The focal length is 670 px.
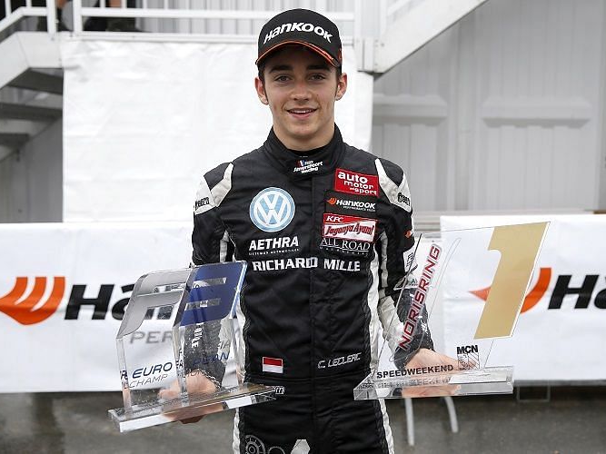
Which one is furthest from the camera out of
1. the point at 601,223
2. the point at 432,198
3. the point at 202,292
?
the point at 432,198

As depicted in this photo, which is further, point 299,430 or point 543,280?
point 543,280

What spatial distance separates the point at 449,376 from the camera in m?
1.86

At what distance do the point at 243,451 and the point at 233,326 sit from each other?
1.46ft

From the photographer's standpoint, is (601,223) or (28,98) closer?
(601,223)

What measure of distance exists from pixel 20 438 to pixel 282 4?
12.7ft

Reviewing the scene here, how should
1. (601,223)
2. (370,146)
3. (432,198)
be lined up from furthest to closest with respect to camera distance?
(432,198) → (370,146) → (601,223)

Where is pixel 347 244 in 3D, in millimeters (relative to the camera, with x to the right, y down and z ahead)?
(127, 51, 1901)

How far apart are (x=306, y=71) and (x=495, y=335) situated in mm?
937

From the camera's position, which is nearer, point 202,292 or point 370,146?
point 202,292

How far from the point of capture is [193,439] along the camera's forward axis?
13.2 ft

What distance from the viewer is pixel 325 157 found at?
1.90m

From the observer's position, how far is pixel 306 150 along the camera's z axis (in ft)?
6.21

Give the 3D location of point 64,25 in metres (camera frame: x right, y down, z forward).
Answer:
(-1.92, -1.62, 5.40)

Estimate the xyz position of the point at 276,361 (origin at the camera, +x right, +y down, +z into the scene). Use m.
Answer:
(-0.07, 0.38, 1.90)

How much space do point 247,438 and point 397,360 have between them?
50 centimetres

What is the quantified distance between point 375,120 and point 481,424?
122 inches

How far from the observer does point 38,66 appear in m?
5.19

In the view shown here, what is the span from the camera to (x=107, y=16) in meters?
5.30

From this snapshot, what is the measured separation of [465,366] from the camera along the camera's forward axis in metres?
1.92

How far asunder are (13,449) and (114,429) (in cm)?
58

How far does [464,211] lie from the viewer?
632 centimetres

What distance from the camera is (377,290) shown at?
2.05m
